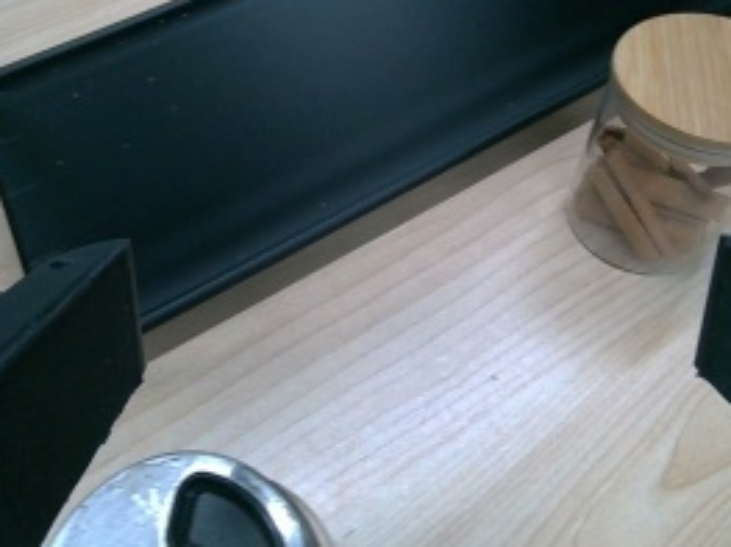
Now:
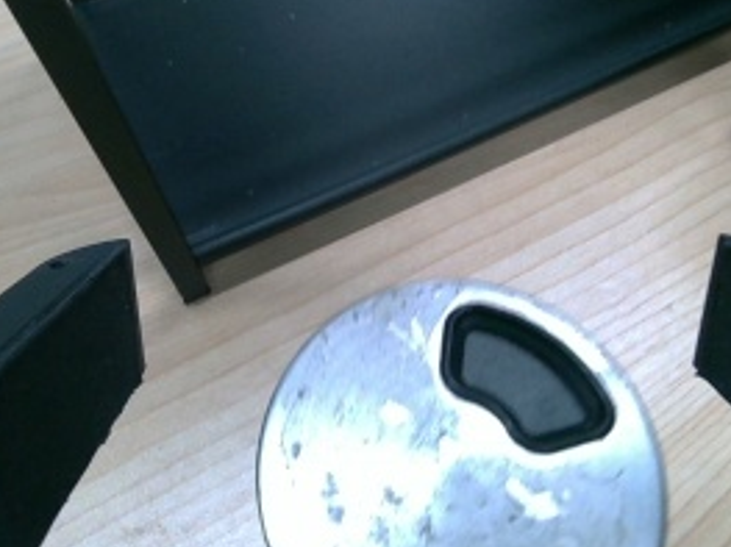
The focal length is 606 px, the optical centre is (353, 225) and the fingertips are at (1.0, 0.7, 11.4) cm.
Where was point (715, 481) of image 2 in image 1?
[516, 536]
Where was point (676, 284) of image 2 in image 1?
[501, 355]
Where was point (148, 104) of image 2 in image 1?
[41, 205]
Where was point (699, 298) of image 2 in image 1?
[520, 366]
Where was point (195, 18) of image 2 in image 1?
[85, 114]
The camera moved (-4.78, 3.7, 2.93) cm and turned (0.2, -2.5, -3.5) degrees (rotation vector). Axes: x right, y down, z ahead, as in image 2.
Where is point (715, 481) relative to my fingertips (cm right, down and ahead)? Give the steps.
In image 1: (516, 536)
Lens distortion: small
With the camera's turn undone = (516, 536) rotated by (-0.2, 2.5, 3.5) degrees = (525, 553)
Disparity in x = 525 - 715 = -190 px
Pixels from centre = 525 - 353 = 172 px
Depth = (focal length × move right - pixels from centre × move ahead) / disparity = (606 × (-4.78) - 172 × 2.93) / (-190) = (-2896.68 - 503.96) / (-190) = -3400.64 / (-190) = 17.9 cm
Right of the camera ≈ 10.8 cm
Down from the camera ≈ 7.7 cm
From the fingertips = (right, down, depth) - fingertips = (10.8, 7.7, 17.9) - (1.0, 0.7, 11.4) = (9.8, 7.0, 6.5) cm
If I closed now, would that point be between the fingertips? no
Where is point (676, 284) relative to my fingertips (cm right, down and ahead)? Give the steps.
In image 1: (501, 355)
Lens distortion: small
With the camera's turn undone = (501, 355) rotated by (-0.2, 2.5, 3.5) degrees = (521, 368)
Disparity in x = 521 - 676 = -155 px
Pixels from centre = 521 - 353 = 168 px
Depth = (focal length × move right - pixels from centre × move ahead) / disparity = (606 × (-4.78) - 168 × 2.93) / (-155) = (-2896.68 - 492.24) / (-155) = -3388.92 / (-155) = 21.9 cm
Right of the camera = (x - centre x) × depth / focal length = (676 - 353) × 21.9 / 606 = 11.7 cm
Down from the camera = (y - centre y) × depth / focal length = (284 - 225) × 21.9 / 606 = 2.1 cm
From the fingertips = (right, down, depth) - fingertips = (11.7, 2.1, 21.9) - (1.0, 0.7, 11.4) = (10.7, 1.4, 10.5) cm
If I closed now, would that point be between the fingertips? no
